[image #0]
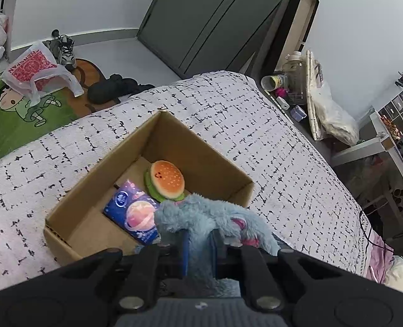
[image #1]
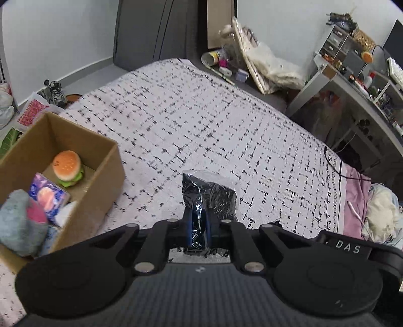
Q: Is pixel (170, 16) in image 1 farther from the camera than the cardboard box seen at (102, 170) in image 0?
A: Yes
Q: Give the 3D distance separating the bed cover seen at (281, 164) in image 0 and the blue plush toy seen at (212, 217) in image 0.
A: 425 millimeters
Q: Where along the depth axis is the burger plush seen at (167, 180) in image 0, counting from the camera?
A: 305 millimeters
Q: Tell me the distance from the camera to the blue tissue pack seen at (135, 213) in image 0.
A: 269 millimeters
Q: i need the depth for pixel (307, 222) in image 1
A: 314 millimeters
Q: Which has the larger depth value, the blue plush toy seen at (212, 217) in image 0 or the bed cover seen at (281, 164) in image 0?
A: The bed cover
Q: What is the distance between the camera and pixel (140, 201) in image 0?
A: 276 millimeters
